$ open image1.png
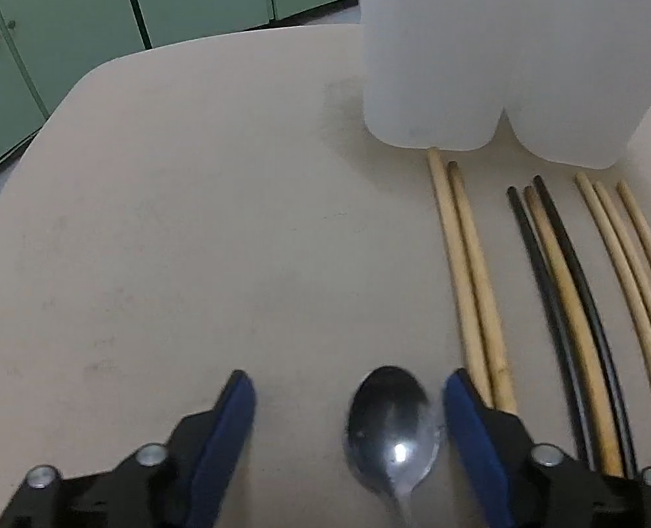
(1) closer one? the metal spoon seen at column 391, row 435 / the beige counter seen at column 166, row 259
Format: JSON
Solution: {"result": "metal spoon"}
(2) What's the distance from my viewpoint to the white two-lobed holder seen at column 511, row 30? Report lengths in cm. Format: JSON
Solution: {"result_cm": 12.2}
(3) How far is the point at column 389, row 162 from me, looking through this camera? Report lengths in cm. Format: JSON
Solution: {"result_cm": 18.0}
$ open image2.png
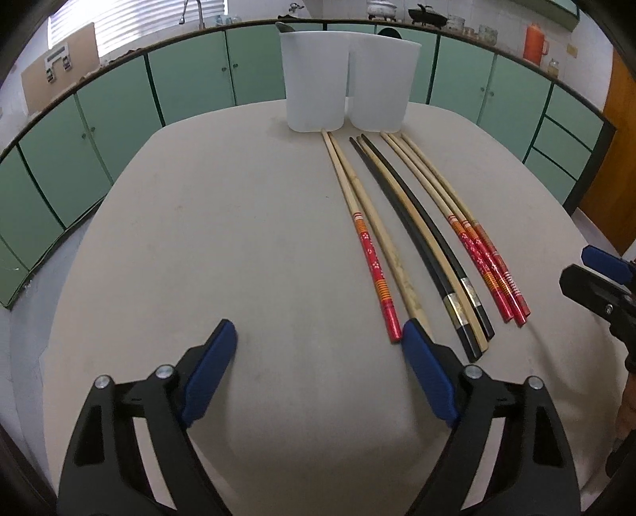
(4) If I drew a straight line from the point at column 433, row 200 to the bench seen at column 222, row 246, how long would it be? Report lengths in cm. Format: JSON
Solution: {"result_cm": 16.7}
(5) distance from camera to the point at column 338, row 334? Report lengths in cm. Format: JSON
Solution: {"result_cm": 11.8}
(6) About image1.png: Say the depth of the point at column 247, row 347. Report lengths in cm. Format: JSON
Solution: {"result_cm": 13.4}
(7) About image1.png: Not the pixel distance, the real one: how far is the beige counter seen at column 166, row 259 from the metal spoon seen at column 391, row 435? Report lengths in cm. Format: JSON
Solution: {"result_cm": 11.2}
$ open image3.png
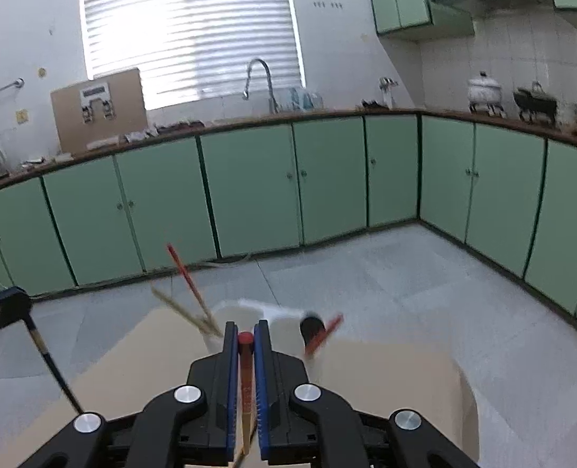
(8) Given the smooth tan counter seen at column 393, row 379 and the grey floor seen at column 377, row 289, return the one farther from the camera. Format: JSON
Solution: {"result": "grey floor"}
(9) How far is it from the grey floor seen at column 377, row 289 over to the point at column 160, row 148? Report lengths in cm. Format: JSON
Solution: {"result_cm": 127.3}
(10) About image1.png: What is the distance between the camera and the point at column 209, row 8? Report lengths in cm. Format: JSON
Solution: {"result_cm": 118.9}
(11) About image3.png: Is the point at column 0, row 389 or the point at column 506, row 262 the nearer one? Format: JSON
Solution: {"result": "point at column 0, row 389"}
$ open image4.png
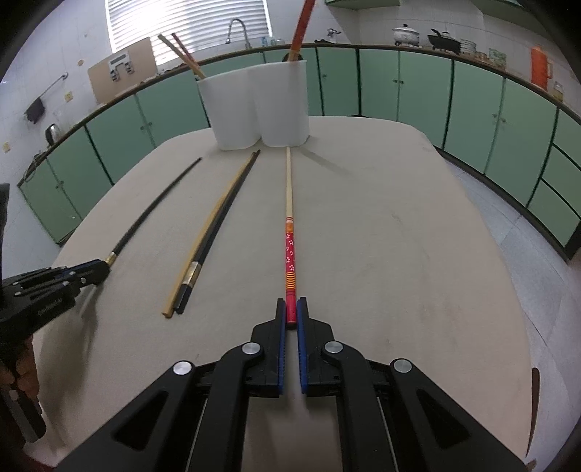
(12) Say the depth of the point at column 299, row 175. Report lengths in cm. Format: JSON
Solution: {"result_cm": 23.0}
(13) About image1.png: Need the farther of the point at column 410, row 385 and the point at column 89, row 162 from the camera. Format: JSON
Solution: {"result": "point at column 89, row 162"}
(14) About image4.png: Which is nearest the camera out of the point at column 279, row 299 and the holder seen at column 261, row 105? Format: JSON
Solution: {"result": "point at column 279, row 299"}
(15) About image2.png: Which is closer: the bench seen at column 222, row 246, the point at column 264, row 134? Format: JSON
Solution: {"result": "bench seen at column 222, row 246"}
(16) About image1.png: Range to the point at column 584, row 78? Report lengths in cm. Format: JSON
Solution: {"result_cm": 13.0}
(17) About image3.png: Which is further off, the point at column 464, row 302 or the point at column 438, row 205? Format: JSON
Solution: {"result": "point at column 438, row 205"}
